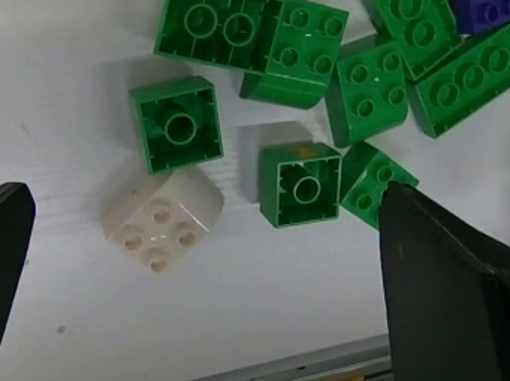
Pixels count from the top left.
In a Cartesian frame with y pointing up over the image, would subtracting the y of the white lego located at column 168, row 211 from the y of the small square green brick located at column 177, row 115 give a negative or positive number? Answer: Positive.
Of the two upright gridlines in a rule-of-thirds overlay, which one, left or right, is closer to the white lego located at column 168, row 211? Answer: Left.
